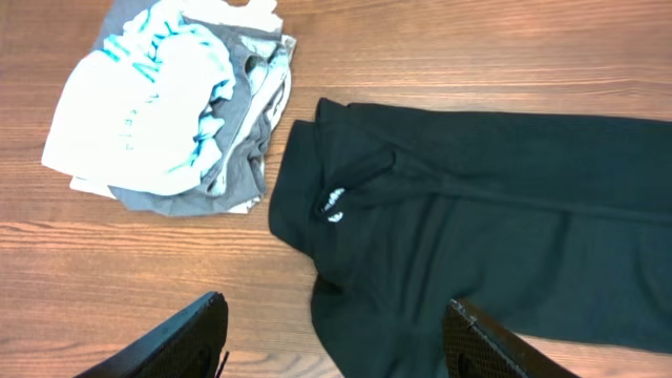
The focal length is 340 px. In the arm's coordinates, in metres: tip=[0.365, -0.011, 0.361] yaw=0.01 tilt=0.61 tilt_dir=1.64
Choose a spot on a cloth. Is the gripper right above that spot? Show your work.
Cloth: at (498, 209)
Going straight down, the gripper lands at: (346, 256)
Gap right in the picture ≈ 0.204 m
Gap up in the picture ≈ 0.065 m
Picture right, in the arm's axes = (cos(yaw), sin(yaw)) = (cos(0.01), sin(0.01)) = (1.000, 0.010)
Picture up, in the arm's axes = (-sin(yaw), cos(yaw)) = (-0.010, 1.000)
Move = gap right × picture right + gap up × picture up = 0.204 × (1.000, 0.010) + 0.065 × (-0.010, 1.000) = (0.203, 0.067) m
Goal = tip + move = (0.365, -0.011) + (0.203, 0.067) = (0.568, 0.056) m
Length of the move = √(0.203² + 0.067²) = 0.214 m
Lined up (within 0.02 m)? 0.214 ≥ 0.02, so no
